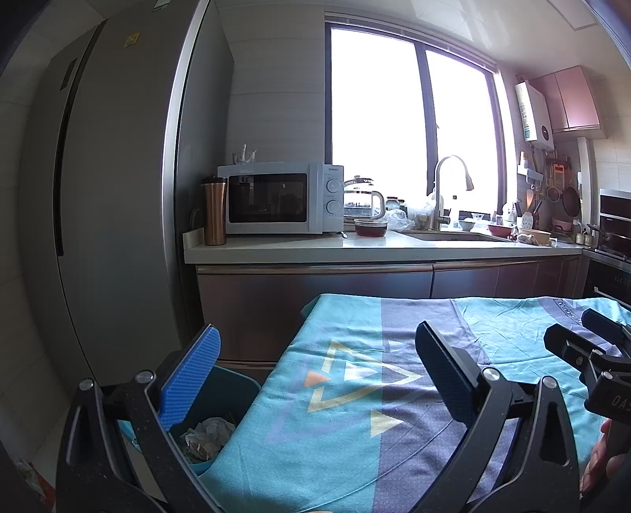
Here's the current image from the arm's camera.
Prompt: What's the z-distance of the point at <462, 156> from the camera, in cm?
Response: 135.4 cm.

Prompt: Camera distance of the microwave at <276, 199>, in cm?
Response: 79.7 cm.

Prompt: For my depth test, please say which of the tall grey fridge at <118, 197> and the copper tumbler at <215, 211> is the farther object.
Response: The copper tumbler.

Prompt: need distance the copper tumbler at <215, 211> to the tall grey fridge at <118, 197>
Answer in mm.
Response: 295 mm.

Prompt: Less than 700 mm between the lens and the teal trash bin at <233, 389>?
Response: Yep.

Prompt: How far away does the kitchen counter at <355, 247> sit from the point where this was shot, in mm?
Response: 676 mm.

